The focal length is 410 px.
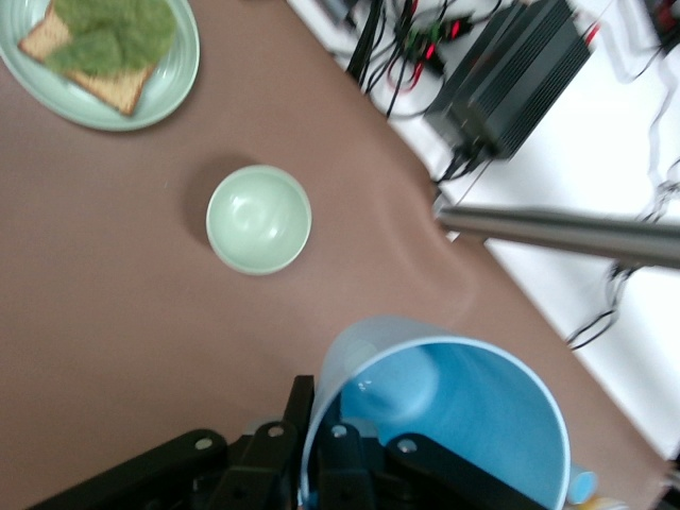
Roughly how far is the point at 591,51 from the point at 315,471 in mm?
776

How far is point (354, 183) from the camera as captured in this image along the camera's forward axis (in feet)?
2.076

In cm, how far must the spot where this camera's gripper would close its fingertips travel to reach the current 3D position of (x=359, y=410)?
4.0

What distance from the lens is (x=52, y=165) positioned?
0.467 metres

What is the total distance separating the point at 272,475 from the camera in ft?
0.302

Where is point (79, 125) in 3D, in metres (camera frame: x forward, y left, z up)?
(0.472, 0.306, 0.155)

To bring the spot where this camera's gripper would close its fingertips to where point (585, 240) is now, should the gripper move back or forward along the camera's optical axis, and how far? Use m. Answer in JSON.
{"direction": "forward", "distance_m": 0.290}

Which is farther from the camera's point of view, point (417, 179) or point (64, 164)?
point (417, 179)

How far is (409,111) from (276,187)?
0.266 metres

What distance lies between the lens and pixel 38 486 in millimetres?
511

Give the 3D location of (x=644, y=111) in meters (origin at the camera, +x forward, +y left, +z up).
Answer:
(0.912, -0.672, 0.332)

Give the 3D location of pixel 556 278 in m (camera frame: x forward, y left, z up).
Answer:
(0.871, -0.452, -0.041)

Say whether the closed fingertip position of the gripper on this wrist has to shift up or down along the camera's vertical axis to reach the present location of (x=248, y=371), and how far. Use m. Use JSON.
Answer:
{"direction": "down", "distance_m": 0.103}

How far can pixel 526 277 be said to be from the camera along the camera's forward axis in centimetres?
82.9

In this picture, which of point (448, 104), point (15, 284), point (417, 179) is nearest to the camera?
point (15, 284)

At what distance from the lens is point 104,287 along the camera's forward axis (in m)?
0.509

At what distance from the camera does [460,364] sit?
185 millimetres

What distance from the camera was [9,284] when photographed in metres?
0.466

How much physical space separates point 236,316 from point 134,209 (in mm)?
194

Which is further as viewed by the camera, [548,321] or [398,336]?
[548,321]

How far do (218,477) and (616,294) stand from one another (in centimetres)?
110.4

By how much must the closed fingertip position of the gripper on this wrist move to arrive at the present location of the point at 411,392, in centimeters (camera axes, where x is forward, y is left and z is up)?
(3.6, -4.4, -0.2)

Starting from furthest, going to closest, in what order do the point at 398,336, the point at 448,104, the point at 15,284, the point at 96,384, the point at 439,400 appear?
the point at 448,104 → the point at 96,384 → the point at 15,284 → the point at 439,400 → the point at 398,336

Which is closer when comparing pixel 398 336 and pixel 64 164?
pixel 398 336

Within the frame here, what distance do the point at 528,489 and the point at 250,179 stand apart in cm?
46.3

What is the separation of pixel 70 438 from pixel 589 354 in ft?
3.370

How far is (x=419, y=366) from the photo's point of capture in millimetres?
200
